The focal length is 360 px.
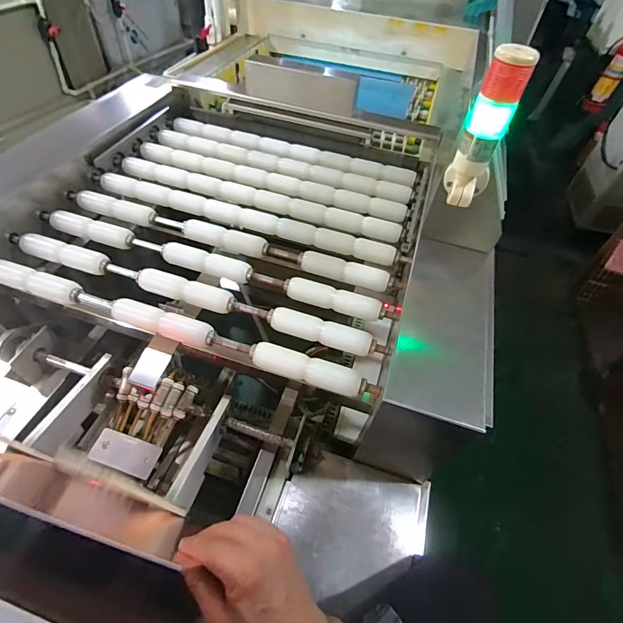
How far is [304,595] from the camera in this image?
31.1 centimetres

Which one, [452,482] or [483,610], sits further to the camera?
[452,482]

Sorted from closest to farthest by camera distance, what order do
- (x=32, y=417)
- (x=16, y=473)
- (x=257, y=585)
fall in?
(x=257, y=585)
(x=16, y=473)
(x=32, y=417)

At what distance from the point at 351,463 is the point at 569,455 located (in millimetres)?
1561

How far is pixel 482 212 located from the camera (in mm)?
682

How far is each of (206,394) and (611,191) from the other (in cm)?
265.2

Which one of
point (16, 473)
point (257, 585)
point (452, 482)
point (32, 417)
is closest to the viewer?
point (257, 585)

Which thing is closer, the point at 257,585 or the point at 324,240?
the point at 257,585

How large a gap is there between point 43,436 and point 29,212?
0.46m

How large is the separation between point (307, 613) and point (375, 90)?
1.66 metres

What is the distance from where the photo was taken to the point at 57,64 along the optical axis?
212.5cm

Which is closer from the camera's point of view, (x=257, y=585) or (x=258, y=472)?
(x=257, y=585)

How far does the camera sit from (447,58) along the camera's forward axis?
1327 mm

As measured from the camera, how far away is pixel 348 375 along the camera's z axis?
0.58 metres

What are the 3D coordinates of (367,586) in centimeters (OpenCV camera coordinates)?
(9.0, 44.1, 58.6)

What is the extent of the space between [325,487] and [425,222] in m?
0.55

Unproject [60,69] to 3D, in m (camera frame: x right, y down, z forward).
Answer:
(-1.480, -1.430, 2.152)

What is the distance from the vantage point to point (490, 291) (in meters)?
0.67

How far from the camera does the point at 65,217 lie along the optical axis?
0.78m

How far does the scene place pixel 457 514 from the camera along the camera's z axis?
141.8 cm

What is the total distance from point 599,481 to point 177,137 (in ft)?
6.55

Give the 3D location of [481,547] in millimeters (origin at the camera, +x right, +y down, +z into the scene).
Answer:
(627, 868, 1344)

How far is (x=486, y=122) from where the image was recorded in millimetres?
481
